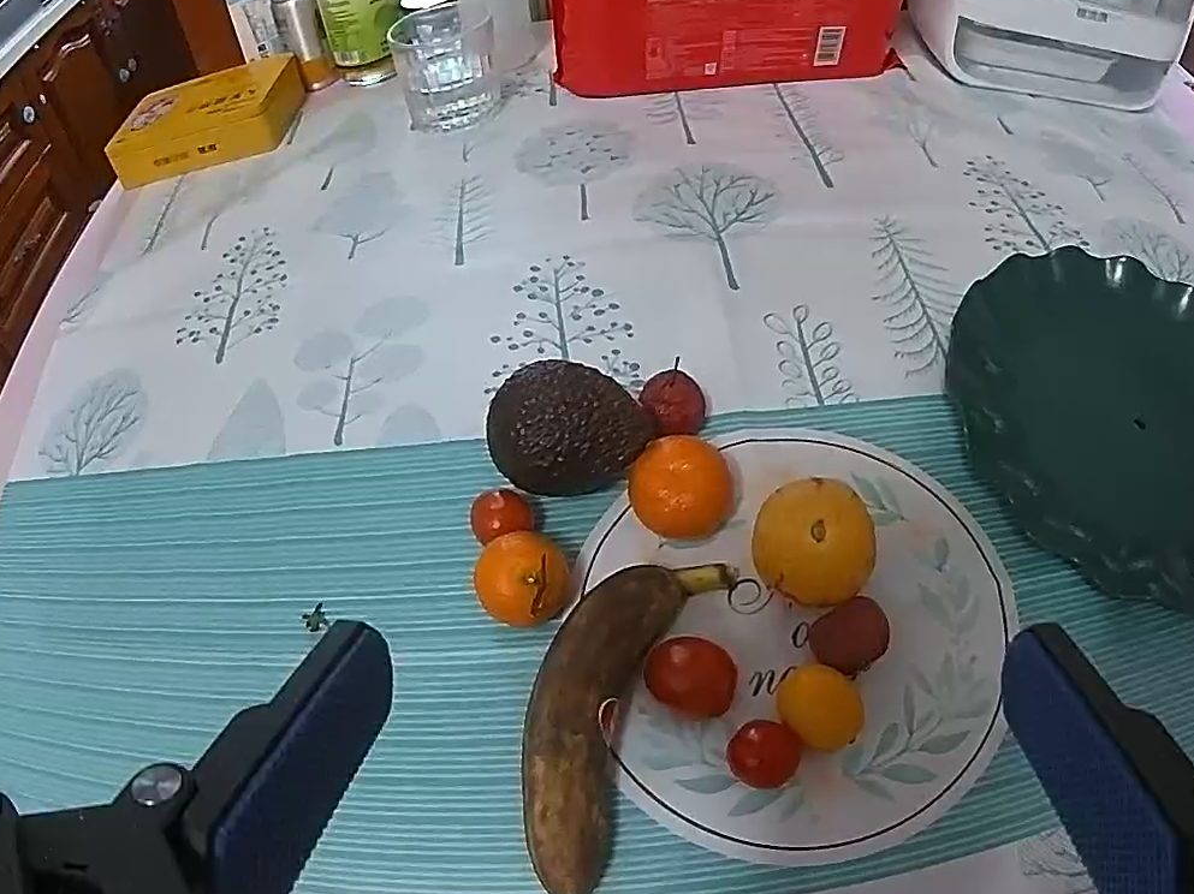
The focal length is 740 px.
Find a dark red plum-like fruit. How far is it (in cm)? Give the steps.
Pixel: (848, 633)
Edge pixels: (812, 659), (886, 619)
Size in the image = √((886 − 812)² + (659 − 619)²) = 84 px
Actual size ≈ 3.4 cm
Depth = focal length × actual size / size in the image = 740 × 3.4 / 84 = 30.0 cm
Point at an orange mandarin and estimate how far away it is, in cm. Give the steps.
Pixel: (679, 487)
Edge pixels: (644, 451), (720, 527)
Size in the image = √((720 − 644)² + (527 − 451)²) = 107 px
Actual size ≈ 4.7 cm
Depth = focal length × actual size / size in the image = 740 × 4.7 / 107 = 32.5 cm
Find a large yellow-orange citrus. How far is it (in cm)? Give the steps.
Pixel: (813, 542)
Edge pixels: (813, 477), (813, 607)
Size in the image = 607 − 477 = 130 px
Actual size ≈ 5.2 cm
Depth = focal length × actual size / size in the image = 740 × 5.2 / 130 = 29.6 cm
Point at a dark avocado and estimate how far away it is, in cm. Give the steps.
Pixel: (562, 431)
Edge pixels: (502, 384), (623, 477)
Size in the image = √((623 − 502)² + (477 − 384)²) = 153 px
Actual size ≈ 6.6 cm
Depth = focal length × actual size / size in the image = 740 × 6.6 / 153 = 31.9 cm
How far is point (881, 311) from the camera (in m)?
0.418
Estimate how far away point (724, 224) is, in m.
0.461
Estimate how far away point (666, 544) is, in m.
0.333
